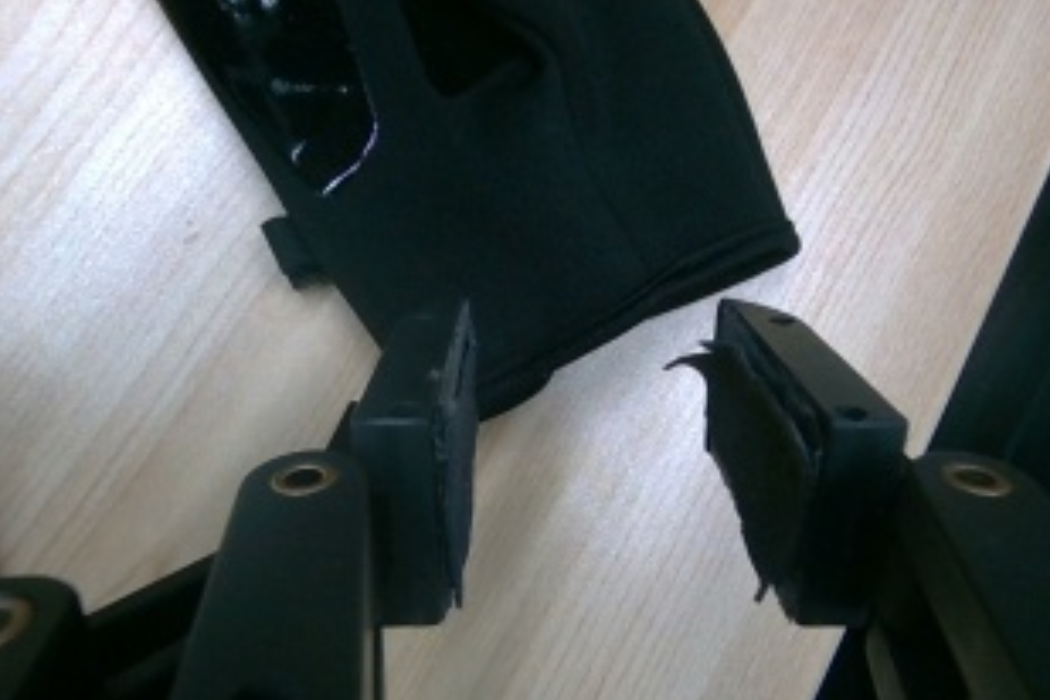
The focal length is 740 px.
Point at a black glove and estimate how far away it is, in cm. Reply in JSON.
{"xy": [491, 110], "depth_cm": 13.4}
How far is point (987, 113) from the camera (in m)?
0.174
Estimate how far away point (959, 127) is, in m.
0.172
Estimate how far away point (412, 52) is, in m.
0.133
